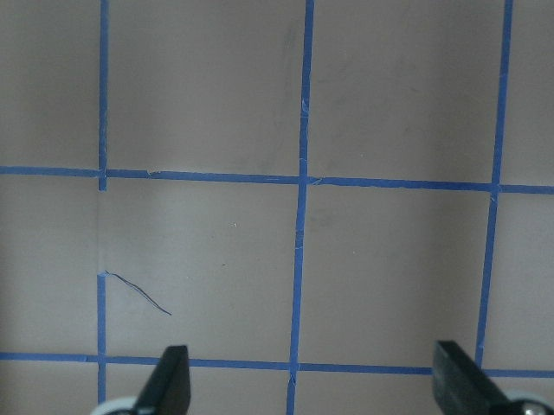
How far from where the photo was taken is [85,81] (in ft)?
1.59

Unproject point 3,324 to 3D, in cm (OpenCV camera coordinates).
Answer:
(-35.2, 15.0, 51.2)

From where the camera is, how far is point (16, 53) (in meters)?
0.48

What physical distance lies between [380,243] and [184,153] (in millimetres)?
266

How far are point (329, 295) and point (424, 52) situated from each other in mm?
318

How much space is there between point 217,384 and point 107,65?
1.381 feet

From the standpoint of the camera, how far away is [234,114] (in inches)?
19.22

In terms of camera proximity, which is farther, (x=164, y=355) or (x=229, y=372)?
(x=229, y=372)

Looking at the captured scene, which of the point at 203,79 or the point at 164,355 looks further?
the point at 203,79

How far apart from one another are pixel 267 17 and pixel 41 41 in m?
0.27

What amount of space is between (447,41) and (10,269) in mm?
607

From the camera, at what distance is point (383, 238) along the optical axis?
503mm

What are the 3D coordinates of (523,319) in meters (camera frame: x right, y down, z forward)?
(0.313, 0.143, 0.513)

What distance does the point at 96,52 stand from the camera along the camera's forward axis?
18.92 inches

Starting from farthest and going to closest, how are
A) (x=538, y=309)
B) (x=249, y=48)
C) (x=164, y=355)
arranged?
(x=538, y=309) → (x=249, y=48) → (x=164, y=355)

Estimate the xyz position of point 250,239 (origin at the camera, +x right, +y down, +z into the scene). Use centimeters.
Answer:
(-3.5, 3.9, 50.2)

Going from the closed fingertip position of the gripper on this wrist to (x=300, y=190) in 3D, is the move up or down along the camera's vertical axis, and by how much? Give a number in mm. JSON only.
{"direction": "up", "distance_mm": 79}

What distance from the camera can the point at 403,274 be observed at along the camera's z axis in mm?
507

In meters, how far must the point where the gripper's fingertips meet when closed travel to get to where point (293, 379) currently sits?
0.40

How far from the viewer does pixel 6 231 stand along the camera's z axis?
19.71 inches

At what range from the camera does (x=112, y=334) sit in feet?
1.68

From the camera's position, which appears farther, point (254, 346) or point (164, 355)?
point (254, 346)

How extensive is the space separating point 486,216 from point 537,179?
77 millimetres

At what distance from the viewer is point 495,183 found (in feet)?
1.63

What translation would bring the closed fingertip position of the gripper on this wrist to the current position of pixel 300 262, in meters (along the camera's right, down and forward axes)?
(0.016, 0.011, 0.345)

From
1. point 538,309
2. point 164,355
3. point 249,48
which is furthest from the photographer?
point 538,309

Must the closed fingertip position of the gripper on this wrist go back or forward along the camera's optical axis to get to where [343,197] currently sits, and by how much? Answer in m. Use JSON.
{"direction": "forward", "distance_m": 0.338}
